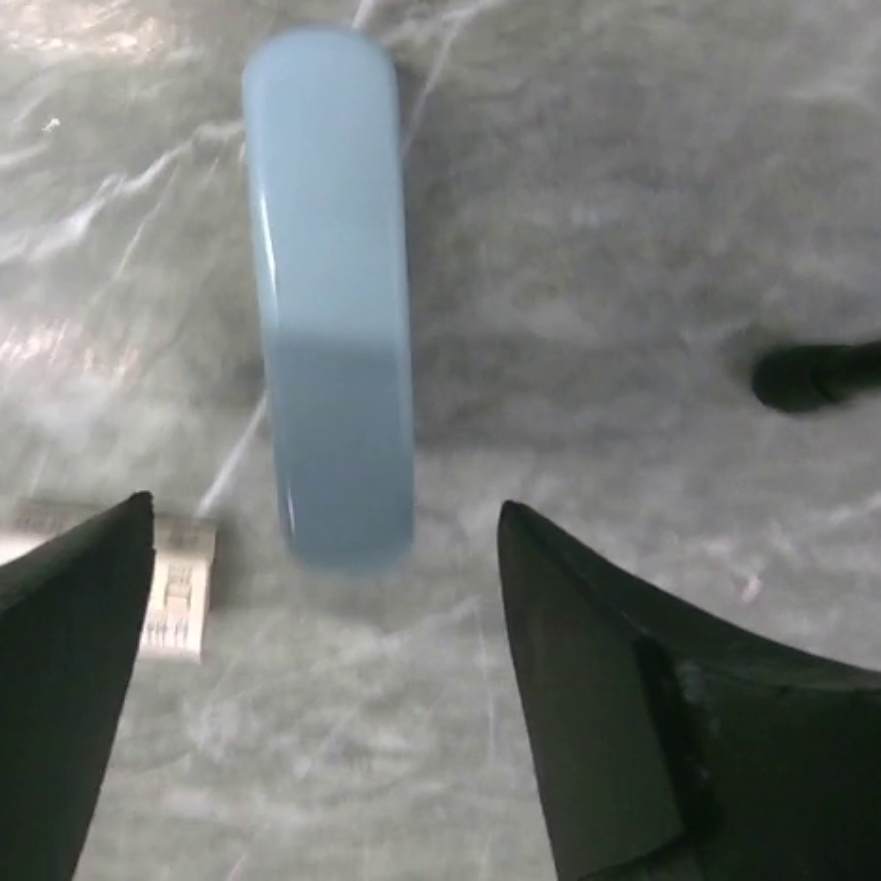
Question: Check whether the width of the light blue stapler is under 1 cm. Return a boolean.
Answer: false

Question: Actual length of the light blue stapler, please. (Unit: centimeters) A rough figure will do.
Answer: approximately 10 cm

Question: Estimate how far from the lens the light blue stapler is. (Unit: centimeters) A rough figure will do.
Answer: approximately 13 cm

